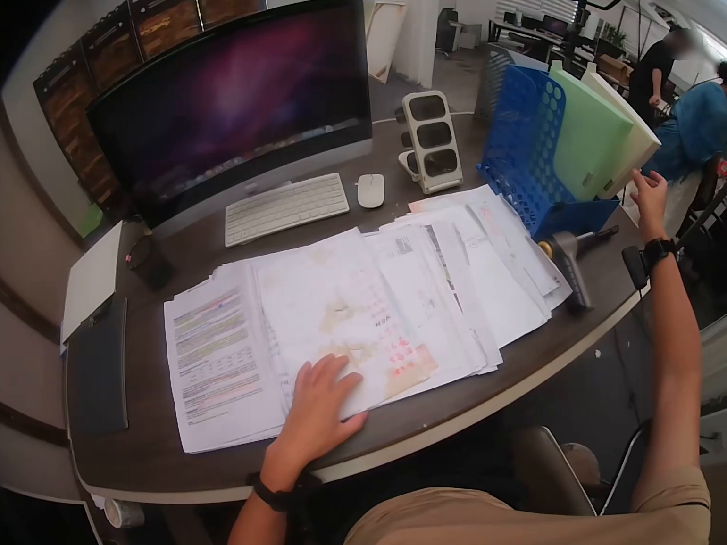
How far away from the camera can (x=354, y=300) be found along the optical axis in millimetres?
479

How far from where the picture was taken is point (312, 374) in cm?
39.4

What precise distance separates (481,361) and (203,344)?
46.5 cm

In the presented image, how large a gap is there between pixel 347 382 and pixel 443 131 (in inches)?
21.75

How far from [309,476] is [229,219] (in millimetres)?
554

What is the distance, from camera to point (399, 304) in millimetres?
472

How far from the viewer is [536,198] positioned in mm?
508

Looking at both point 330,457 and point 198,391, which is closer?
point 330,457

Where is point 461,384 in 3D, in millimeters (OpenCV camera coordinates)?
(146, 170, 398)

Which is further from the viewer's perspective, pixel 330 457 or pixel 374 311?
pixel 374 311

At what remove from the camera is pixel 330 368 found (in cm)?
40.4

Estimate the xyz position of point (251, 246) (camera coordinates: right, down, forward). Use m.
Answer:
(-0.237, -0.058, 0.579)

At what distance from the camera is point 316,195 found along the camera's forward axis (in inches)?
24.78

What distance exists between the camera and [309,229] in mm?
591

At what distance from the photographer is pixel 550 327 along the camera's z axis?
0.435 m

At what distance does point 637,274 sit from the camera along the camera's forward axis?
0.308 metres

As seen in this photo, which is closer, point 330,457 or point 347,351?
point 330,457

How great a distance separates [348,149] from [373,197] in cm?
12.1

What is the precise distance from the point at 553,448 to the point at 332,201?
0.719m

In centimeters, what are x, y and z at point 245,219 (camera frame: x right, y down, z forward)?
(-27.2, -12.4, 61.8)

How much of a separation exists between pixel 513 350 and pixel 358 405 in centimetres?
26.3
